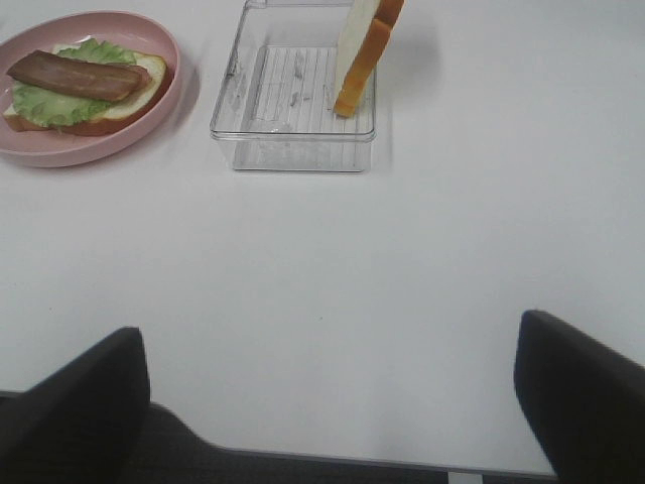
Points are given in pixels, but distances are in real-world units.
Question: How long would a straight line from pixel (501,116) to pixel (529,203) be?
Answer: 10 cm

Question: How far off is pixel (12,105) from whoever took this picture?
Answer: 46 cm

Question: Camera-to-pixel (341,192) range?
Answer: 41 cm

